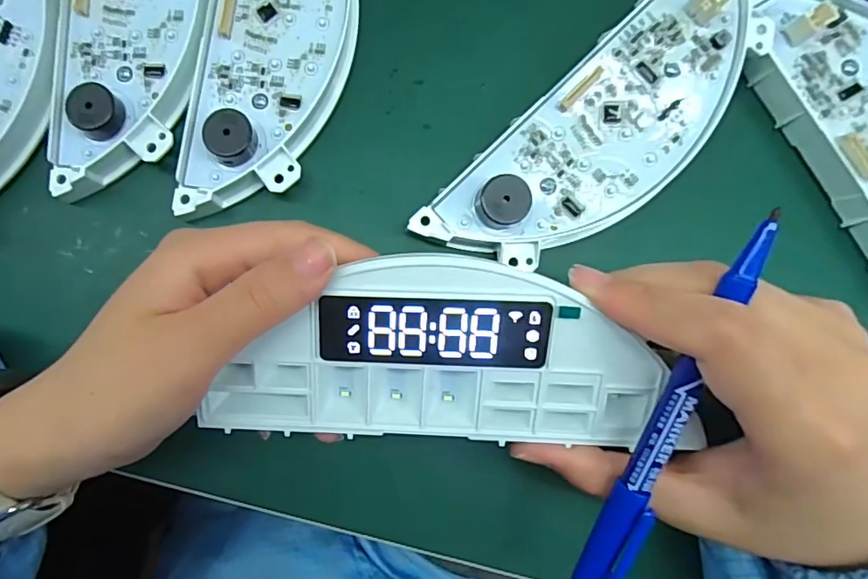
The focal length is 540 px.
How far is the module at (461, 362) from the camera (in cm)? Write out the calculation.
Endpoints: (230, 362), (667, 381)
Physical size ≈ 14.9 cm
Apparent size = √((667 − 230)² + (381 − 362)²) = 437 px
Depth = focal length × physical size / apparent size = 540 × 14.9 / 437 = 18.4 cm
